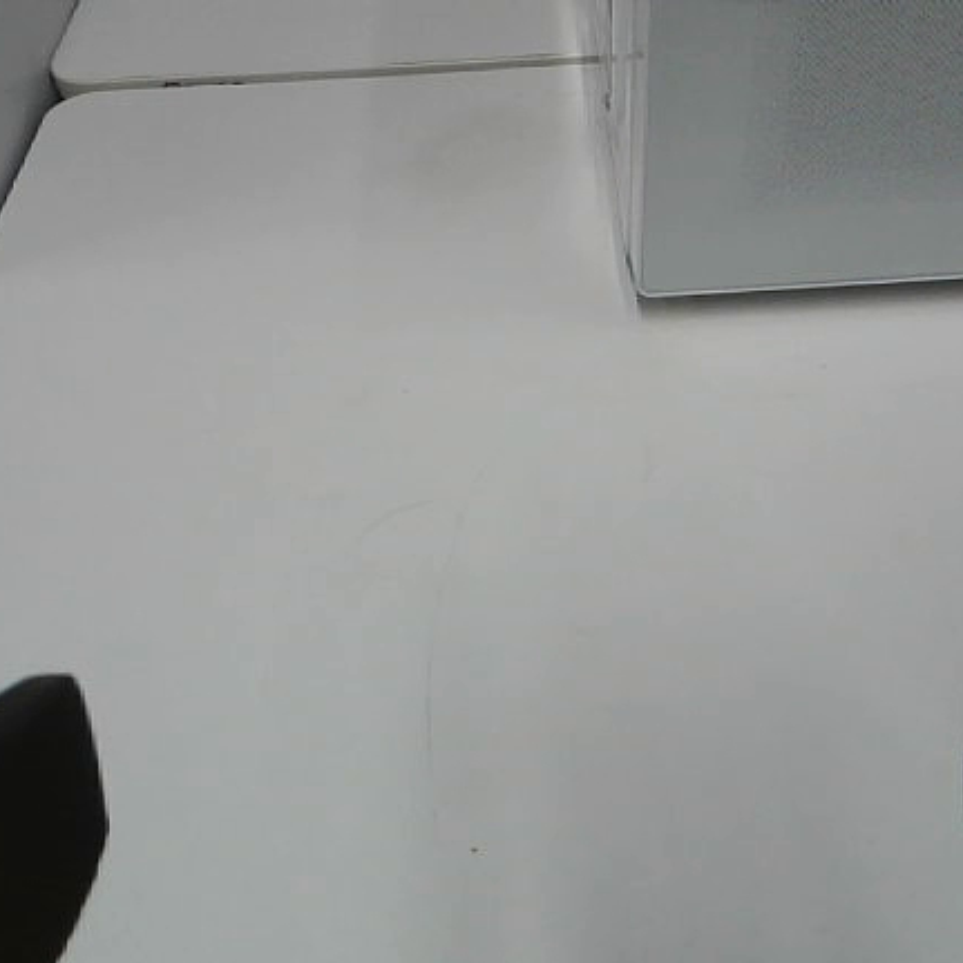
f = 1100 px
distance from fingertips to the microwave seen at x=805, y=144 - 0.402m
